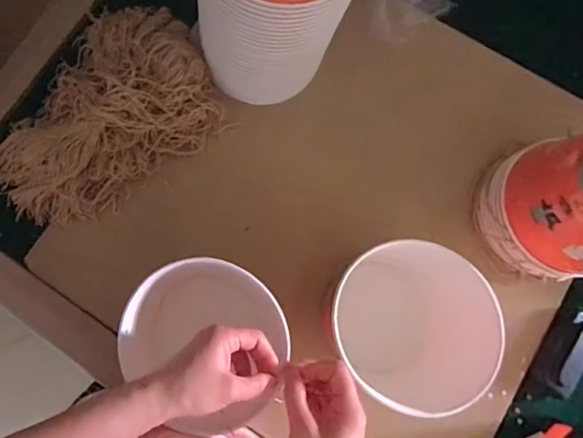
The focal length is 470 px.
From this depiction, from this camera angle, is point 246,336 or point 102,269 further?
point 102,269

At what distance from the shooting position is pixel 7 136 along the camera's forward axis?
0.56m

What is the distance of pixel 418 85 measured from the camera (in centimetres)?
69.4

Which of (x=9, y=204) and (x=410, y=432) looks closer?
(x=9, y=204)

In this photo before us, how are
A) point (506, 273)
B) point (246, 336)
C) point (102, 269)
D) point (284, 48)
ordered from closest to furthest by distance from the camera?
point (246, 336) < point (284, 48) < point (102, 269) < point (506, 273)

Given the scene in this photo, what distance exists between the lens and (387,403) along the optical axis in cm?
48.9

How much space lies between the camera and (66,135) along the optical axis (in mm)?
541

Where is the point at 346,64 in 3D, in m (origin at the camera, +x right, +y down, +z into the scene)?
(0.071, -0.219, 0.673)

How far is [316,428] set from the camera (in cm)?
40.6

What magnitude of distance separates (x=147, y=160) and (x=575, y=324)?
1.837ft

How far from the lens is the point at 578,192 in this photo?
52.0cm

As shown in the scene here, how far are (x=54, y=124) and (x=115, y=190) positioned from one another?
0.12 m

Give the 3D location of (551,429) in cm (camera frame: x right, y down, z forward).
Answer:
(28.7, 23.7, 61.3)

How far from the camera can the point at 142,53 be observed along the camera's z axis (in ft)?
1.79

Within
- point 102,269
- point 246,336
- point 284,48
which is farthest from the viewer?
point 102,269

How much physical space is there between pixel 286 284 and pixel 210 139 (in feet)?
0.73

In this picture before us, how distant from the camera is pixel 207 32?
1.737ft

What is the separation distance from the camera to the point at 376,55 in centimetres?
67.8

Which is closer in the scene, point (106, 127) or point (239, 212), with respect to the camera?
point (106, 127)

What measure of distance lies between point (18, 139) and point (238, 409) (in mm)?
427

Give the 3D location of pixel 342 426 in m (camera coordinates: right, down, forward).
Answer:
(0.037, 0.166, 0.406)

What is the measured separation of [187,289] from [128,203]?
0.439ft

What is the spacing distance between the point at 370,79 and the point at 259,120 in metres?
0.17
